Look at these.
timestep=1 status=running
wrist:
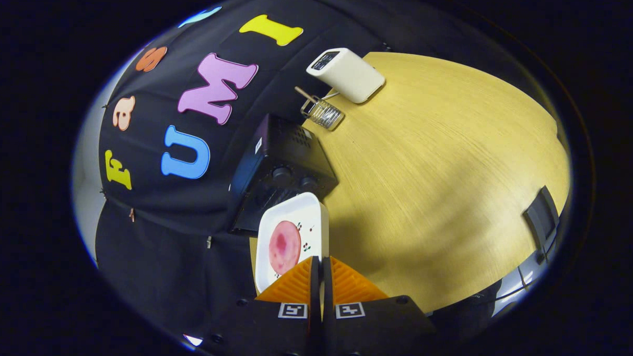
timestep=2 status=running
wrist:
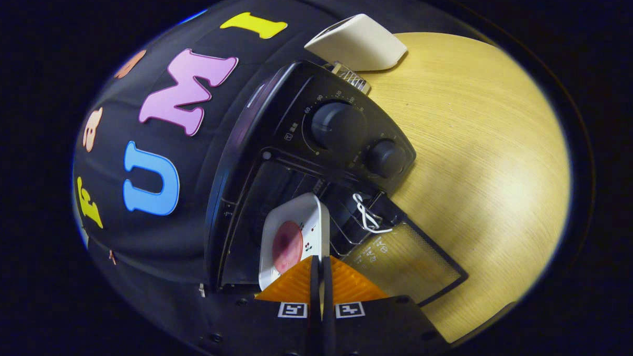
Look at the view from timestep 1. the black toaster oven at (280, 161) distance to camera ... 311 mm
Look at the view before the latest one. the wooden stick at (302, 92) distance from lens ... 490 mm
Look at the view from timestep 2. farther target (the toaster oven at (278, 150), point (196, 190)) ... point (196, 190)
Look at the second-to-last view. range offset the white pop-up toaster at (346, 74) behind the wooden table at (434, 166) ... 100 mm
